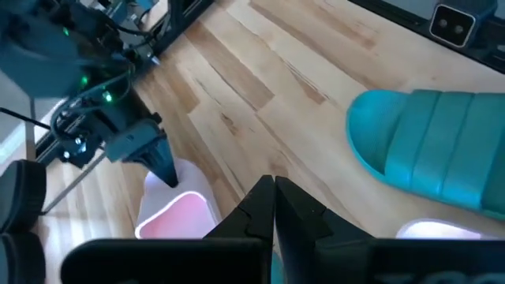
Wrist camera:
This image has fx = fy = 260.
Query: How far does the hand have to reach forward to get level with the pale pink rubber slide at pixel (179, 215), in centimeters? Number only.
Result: 17.8
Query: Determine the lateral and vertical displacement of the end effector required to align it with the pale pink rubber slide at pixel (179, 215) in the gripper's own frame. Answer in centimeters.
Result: 10.6 left, 14.1 down
